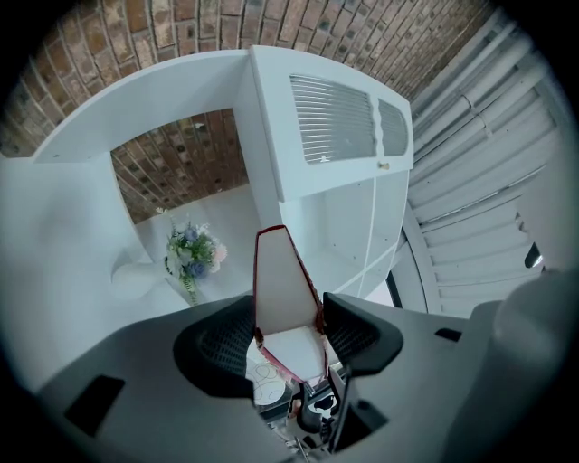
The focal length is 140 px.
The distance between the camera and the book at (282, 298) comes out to 10 cm.
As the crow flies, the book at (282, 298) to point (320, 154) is 27 cm.
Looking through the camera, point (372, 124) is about 29 cm away.
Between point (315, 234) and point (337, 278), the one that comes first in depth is point (337, 278).
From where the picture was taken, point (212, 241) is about 38 cm away.
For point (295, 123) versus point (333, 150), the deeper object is point (333, 150).
